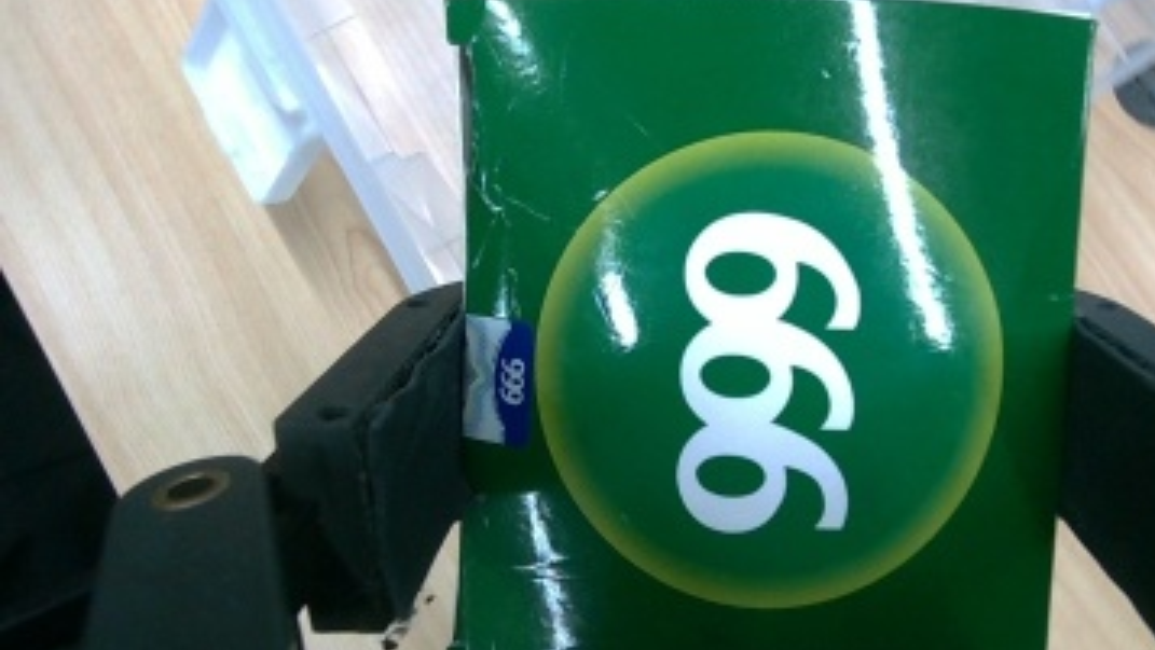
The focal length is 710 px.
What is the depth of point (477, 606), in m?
0.085
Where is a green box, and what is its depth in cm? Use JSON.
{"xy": [774, 182], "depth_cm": 7.8}
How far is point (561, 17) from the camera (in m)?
0.077
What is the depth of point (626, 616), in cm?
8.5
